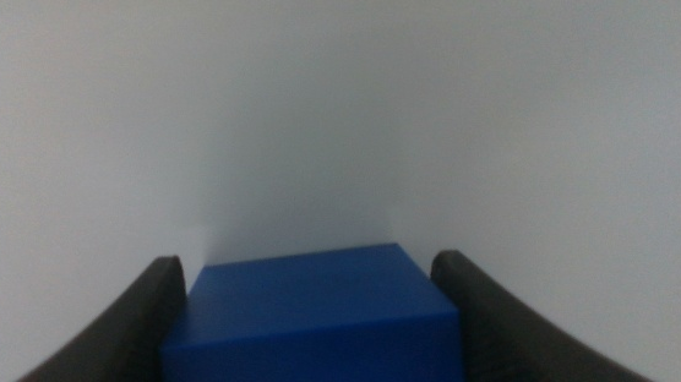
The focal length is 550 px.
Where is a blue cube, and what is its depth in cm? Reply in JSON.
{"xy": [337, 315], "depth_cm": 10.7}
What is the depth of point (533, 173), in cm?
15.6
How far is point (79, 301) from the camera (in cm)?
15.1
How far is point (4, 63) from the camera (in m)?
0.147
